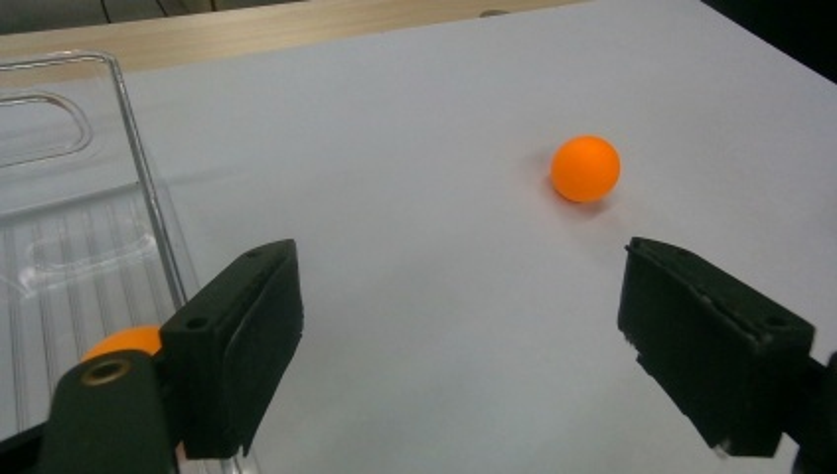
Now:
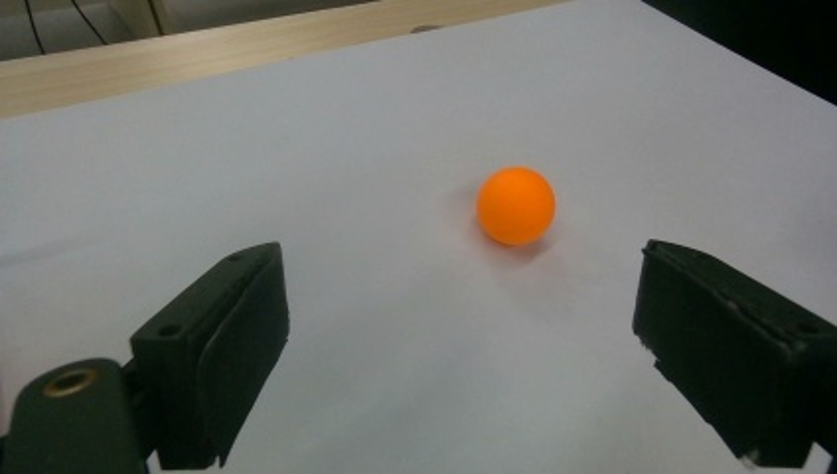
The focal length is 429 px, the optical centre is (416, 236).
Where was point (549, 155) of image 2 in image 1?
[608, 132]
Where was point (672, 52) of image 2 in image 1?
[722, 47]
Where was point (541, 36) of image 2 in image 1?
[600, 27]
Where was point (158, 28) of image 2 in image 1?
[212, 4]
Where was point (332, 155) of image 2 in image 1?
[423, 119]
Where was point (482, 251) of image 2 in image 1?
[552, 207]
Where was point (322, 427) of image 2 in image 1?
[432, 325]
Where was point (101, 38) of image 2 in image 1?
[163, 10]
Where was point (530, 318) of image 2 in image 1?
[592, 262]
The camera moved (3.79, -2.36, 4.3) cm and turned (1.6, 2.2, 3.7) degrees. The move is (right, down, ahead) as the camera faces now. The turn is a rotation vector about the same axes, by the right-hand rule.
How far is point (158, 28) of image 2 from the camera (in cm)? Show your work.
In image 1: (212, 4)
Lens distortion: small
Without the rotation = (212, 4) rotated by (-1.6, -2.2, -3.7) degrees = (180, 29)
Disparity in x = 180 - 158 = 22 px
Pixels from centre = 180 - 416 = -236 px
Depth = (focal length * move right - pixels from centre * move ahead) / disparity = (429 * 3.79 - (-236) * 4.3) / 22 = (1625.91 - (-1014.8)) / 22 = 2640.71 / 22 = 120.0 cm
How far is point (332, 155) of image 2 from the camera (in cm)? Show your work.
In image 1: (423, 119)
Lens distortion: small
Without the rotation = (423, 119) rotated by (-1.6, -2.2, -3.7) degrees = (399, 132)
Disparity in x = 399 - 332 = 67 px
Pixels from centre = 399 - 416 = -17 px
Depth = (focal length * move right - pixels from centre * move ahead) / disparity = (429 * 3.79 - (-17) * 4.3) / 67 = (1625.91 - (-73.1)) / 67 = 1699.01 / 67 = 25.4 cm
